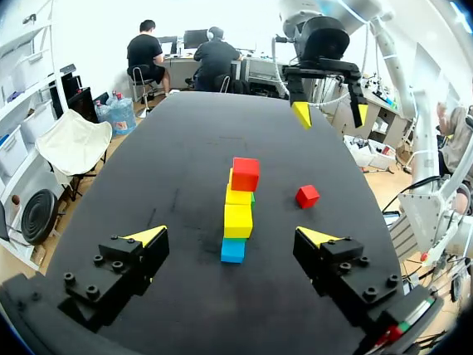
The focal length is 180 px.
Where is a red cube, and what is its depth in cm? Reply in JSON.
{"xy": [245, 177], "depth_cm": 20.0}
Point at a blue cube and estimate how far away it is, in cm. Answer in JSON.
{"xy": [232, 252], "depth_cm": 21.0}
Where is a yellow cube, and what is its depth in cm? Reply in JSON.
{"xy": [237, 215], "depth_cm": 19.0}
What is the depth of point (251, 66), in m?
2.466
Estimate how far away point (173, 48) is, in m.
2.203
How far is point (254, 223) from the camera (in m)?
0.279
